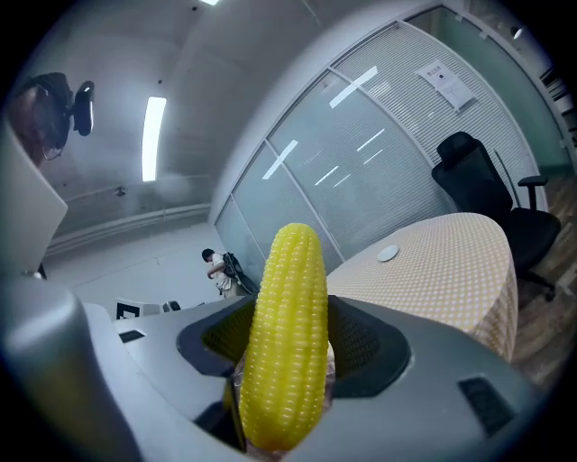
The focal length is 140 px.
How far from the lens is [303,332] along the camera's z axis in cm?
6.4

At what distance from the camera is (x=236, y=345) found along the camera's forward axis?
2.50 inches

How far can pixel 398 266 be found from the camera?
0.50m

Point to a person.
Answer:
[219, 265]

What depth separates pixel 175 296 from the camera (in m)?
1.89

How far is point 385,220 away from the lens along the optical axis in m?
1.00

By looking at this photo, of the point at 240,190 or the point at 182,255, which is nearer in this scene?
the point at 240,190

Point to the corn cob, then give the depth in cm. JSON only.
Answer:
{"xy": [287, 334], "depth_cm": 6.4}

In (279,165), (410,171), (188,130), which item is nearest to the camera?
(410,171)

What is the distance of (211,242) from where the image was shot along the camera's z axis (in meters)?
2.68

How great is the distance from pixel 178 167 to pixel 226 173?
1.25 metres

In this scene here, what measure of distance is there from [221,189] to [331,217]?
6.633ft

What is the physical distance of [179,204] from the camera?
2.58m

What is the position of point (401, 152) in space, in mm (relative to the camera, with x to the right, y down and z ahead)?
(870, -605, 791)

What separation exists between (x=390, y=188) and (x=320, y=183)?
0.62 meters

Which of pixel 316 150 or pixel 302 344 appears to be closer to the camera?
pixel 302 344

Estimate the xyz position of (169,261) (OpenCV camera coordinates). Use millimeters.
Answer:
(-2303, 577, 2089)

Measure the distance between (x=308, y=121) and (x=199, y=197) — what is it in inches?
114.42

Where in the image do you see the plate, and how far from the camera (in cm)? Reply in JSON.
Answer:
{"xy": [389, 254], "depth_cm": 64.4}

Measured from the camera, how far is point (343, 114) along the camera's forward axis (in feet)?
3.11
